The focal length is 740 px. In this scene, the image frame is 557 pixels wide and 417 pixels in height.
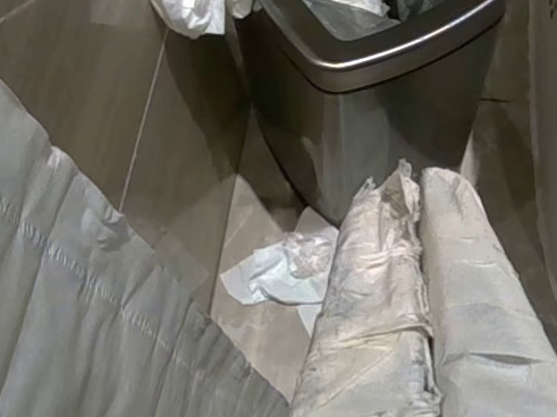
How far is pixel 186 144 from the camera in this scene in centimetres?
67.4

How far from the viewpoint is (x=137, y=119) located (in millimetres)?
551

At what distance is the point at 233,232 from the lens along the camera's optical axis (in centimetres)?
84.6

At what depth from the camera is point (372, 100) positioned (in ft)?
1.835

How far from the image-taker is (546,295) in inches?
28.20

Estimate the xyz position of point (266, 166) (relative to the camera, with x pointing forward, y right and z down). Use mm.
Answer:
(867, -12, -49)

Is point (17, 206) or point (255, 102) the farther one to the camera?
point (255, 102)

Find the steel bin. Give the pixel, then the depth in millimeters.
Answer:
(363, 49), 531 millimeters

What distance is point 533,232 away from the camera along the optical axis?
29.80 inches

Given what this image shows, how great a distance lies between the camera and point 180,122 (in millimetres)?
653

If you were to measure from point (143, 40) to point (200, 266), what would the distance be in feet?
0.922

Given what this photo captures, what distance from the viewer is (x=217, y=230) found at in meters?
0.811

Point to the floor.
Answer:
(258,343)

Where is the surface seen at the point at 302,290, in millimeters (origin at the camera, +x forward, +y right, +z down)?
(797, 28, 90)

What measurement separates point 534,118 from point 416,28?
34.6cm

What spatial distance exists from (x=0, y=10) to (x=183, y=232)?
0.353 metres

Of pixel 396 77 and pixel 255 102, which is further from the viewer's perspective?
pixel 255 102
